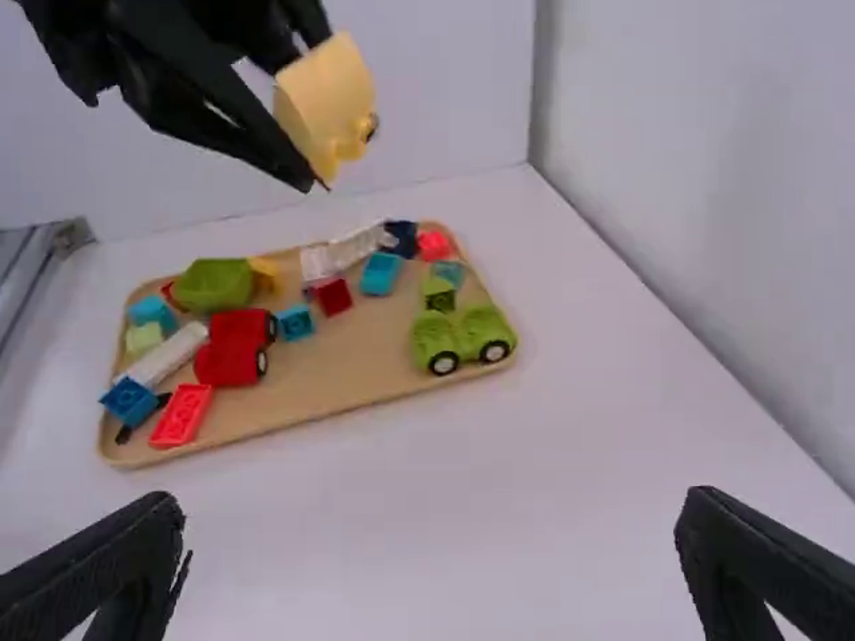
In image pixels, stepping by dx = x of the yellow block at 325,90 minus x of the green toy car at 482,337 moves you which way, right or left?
left
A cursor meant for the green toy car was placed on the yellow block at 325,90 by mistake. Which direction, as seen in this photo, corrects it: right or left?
right
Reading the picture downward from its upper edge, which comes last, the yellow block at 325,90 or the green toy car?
the green toy car
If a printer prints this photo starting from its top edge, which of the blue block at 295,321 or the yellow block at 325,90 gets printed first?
the yellow block
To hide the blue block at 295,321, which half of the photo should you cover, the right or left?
left
